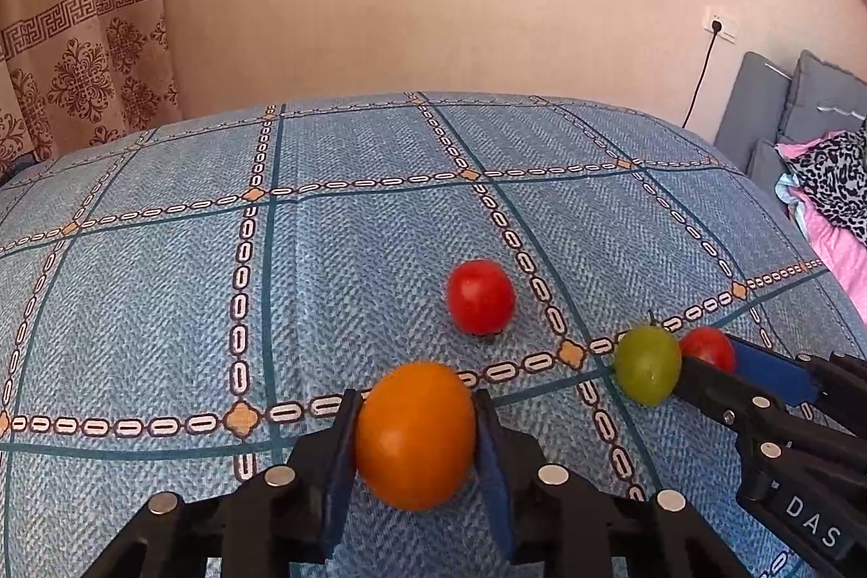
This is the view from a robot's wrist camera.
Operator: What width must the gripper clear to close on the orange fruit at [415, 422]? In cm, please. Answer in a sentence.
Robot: A gripper closing on the orange fruit at [415, 422] needs an opening of about 3.2 centimetres.
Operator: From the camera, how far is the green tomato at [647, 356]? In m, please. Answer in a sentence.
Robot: The green tomato at [647, 356] appears at a camera distance of 0.126 metres.
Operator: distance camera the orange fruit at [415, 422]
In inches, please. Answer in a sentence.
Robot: The orange fruit at [415, 422] sits 3.8 inches from the camera.
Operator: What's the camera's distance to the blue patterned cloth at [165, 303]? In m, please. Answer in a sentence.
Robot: The blue patterned cloth at [165, 303] is at a depth of 0.148 metres.
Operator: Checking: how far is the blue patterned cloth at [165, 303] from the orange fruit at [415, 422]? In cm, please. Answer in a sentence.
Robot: The 3D distance between the blue patterned cloth at [165, 303] and the orange fruit at [415, 422] comes to 12.3 centimetres.
